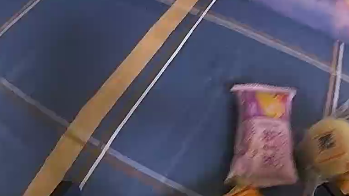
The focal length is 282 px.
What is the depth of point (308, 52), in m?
0.35
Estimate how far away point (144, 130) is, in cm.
26.5
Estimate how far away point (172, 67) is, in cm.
31.1
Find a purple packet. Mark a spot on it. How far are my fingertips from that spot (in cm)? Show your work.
Where the fingertips would meet: at (194, 177), depth ≈ 13.1 cm
Purple packet: at (263, 143), depth ≈ 23.6 cm
Forward = object depth − fingertip depth = 23.6 − 13.1 = 10.5 cm
Right of the fingertips ≈ 5.9 cm
Down from the fingertips ≈ -0.1 cm
Straight-line distance = √(forward² + right² + down²) = √(10.5² + 5.9² + (-0.1)²) = 12.0 cm
